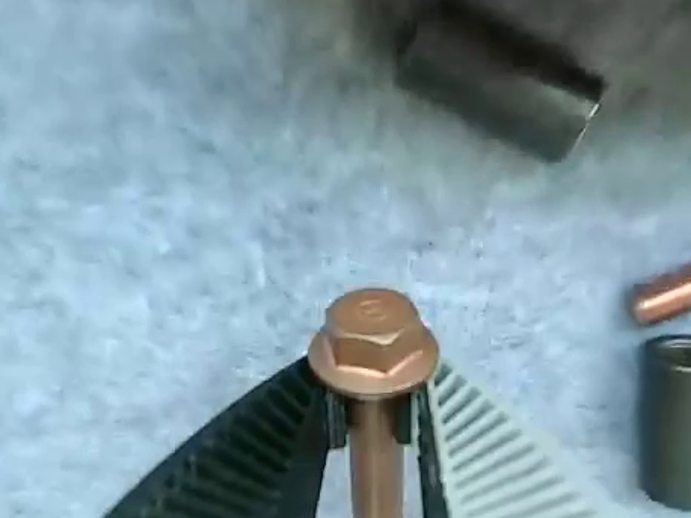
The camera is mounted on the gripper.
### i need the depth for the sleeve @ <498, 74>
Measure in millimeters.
115 millimeters

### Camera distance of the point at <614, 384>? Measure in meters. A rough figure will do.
0.15 meters

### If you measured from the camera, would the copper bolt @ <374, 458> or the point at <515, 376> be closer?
the copper bolt @ <374, 458>

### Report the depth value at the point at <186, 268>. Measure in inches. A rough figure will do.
6 inches

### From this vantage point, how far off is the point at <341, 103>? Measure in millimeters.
131 millimeters

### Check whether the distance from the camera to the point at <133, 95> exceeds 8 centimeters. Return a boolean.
true

